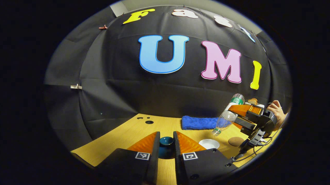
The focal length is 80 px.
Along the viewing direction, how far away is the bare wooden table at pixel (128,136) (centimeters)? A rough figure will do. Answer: The bare wooden table at pixel (128,136) has a depth from the camera of 30 centimeters.
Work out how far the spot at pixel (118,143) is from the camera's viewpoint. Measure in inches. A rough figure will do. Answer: The distance from the camera to the spot at pixel (118,143) is 9 inches.
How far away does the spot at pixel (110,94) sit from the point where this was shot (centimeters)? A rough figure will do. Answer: The estimated depth of the spot at pixel (110,94) from the camera is 54 centimeters.
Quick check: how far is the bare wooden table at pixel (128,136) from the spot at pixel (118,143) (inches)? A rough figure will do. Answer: The actual distance between the bare wooden table at pixel (128,136) and the spot at pixel (118,143) is close to 3 inches.
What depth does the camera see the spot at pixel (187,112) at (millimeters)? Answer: From the viewpoint of this photo, the spot at pixel (187,112) is 544 millimeters away.
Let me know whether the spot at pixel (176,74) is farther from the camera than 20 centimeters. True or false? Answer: True.
